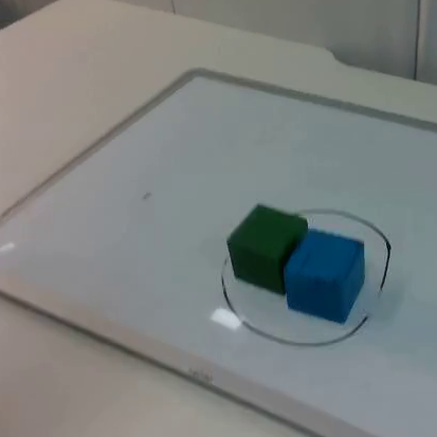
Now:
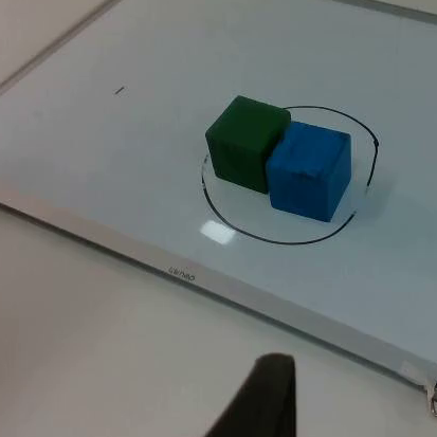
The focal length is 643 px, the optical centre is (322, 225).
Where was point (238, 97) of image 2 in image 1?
[257, 206]
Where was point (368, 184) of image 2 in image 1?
[381, 287]
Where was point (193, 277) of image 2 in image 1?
[211, 378]
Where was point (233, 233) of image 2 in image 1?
[250, 333]
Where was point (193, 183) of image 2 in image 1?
[213, 285]
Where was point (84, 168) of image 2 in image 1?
[110, 270]
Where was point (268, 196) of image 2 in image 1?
[285, 297]
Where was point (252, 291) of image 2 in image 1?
[268, 393]
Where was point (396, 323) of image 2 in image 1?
[410, 427]
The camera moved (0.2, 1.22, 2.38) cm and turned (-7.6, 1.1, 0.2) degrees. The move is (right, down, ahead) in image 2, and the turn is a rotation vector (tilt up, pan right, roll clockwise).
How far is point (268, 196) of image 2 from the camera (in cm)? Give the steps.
Match in image 1: (285, 297)
Lens distortion: small
With the camera's turn undone = (285, 297) rotated by (7.6, -1.1, -0.2) degrees = (273, 212)
Parallax in y = 212 - 196 = 16 px
Pixels from centre = 212 - 225 = -13 px
Depth = (focal length * move down - pixels from centre * move ahead) / parallax = (643 * 1.22 - (-13) * 2.38) / 16 = (784.46 - (-30.94)) / 16 = 815.4 / 16 = 51.0 cm
